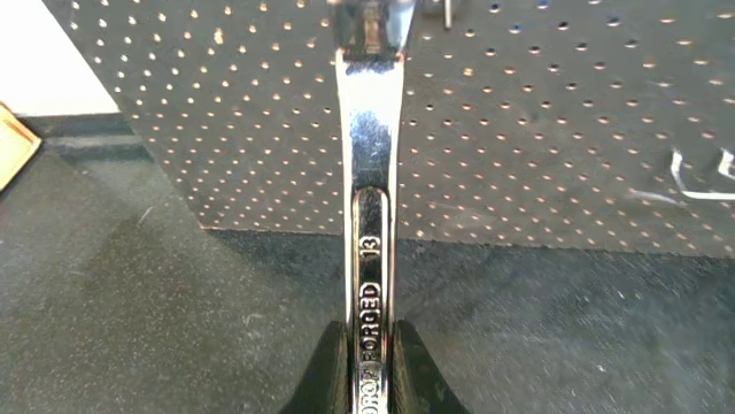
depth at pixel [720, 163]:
26 centimetres
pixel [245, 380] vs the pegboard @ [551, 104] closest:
The pegboard @ [551, 104]
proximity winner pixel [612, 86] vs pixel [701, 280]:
Pixel [612, 86]
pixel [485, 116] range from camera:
27 centimetres
